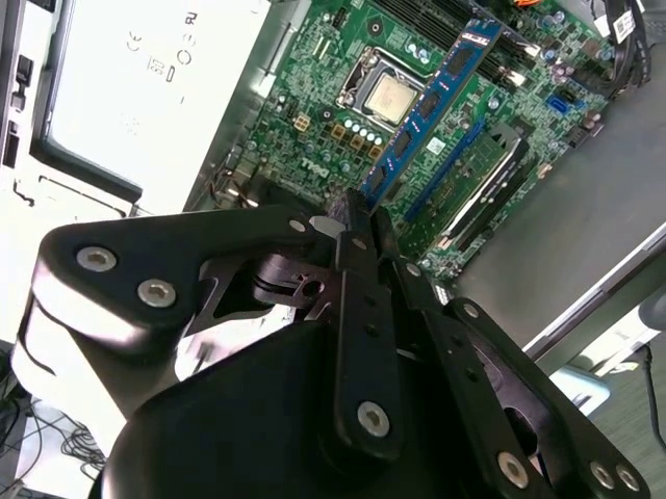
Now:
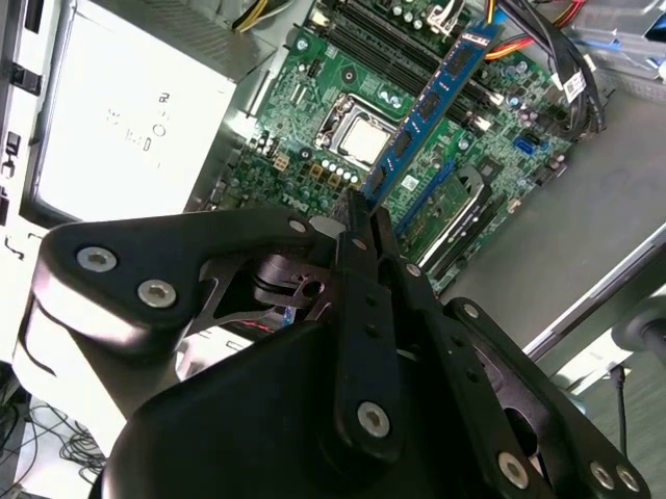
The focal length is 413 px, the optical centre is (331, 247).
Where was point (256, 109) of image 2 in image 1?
[276, 66]
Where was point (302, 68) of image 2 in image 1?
[326, 17]
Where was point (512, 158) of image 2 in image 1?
[544, 119]
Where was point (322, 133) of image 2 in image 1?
[345, 91]
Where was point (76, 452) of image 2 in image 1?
[78, 447]
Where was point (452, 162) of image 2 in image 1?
[481, 122]
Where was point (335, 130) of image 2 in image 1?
[359, 87]
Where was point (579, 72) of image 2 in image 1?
[629, 10]
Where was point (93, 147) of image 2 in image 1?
[111, 77]
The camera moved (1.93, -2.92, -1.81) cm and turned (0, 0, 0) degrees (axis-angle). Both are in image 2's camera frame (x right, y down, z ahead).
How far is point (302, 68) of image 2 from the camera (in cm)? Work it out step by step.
Match in image 1: (326, 17)
Lens distortion: small
With the camera's turn undone = (326, 17) rotated by (0, 0, 0) degrees = (326, 17)
Disparity in y = 17 - 68 = -51 px
Pixels from centre = 17 - 247 = -230 px
Depth = (focal length × move down - pixels from centre × move ahead) / disparity = (413 × (-2.92) - (-230) × (-1.81)) / (-51) = (-1205.96 - 416.3) / (-51) = -1622.26 / (-51) = 31.8 cm
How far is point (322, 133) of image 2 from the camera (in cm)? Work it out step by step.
Match in image 1: (345, 91)
Lens distortion: small
With the camera's turn undone = (345, 91) rotated by (0, 0, 0) degrees = (345, 91)
Disparity in y = 91 - 133 = -42 px
Pixels from centre = 91 - 247 = -156 px
Depth = (focal length × move down - pixels from centre × move ahead) / disparity = (413 × (-2.92) - (-156) × (-1.81)) / (-42) = (-1205.96 - 282.36) / (-42) = -1488.32 / (-42) = 35.4 cm
